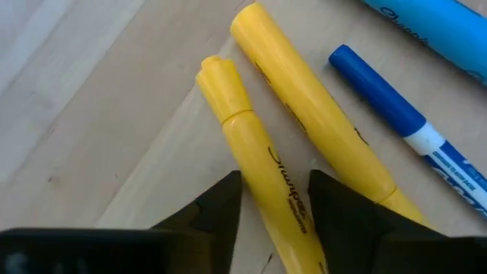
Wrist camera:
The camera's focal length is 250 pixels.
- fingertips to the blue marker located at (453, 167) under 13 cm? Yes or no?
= yes
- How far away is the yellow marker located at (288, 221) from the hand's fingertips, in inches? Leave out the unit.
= 0.9
